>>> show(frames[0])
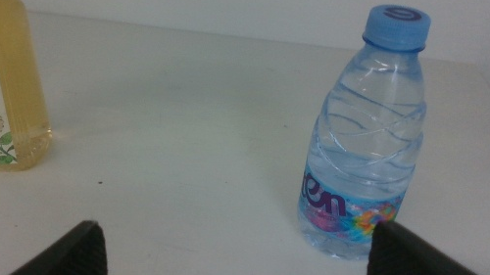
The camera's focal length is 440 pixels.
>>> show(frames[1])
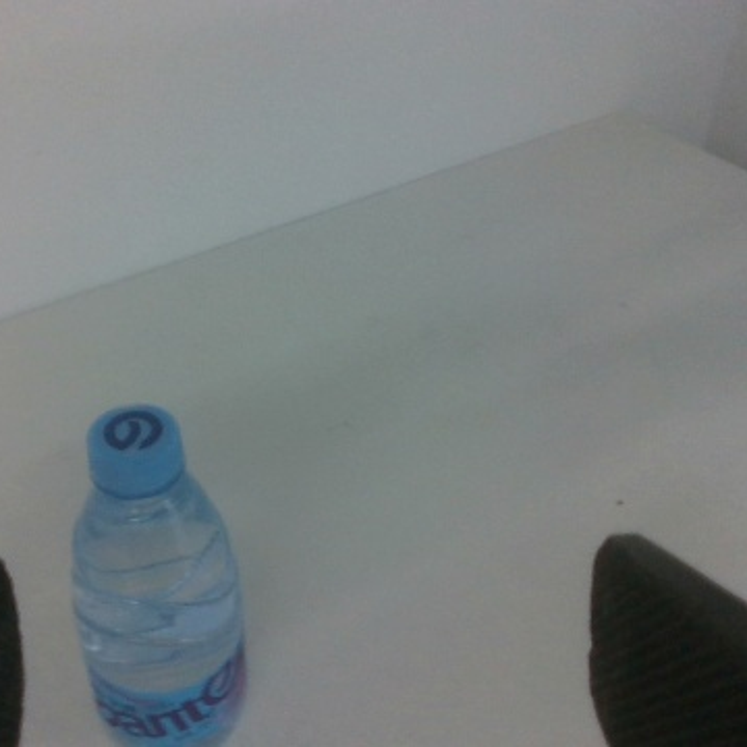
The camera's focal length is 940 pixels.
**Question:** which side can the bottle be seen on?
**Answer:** left

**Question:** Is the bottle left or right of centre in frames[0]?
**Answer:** right

